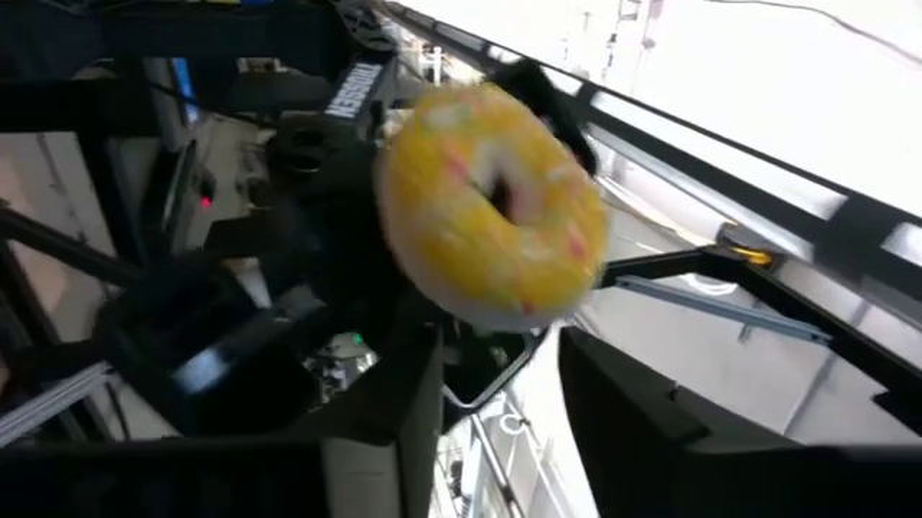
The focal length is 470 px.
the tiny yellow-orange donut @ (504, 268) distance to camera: 8.3cm
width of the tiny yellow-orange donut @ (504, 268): 4.8cm
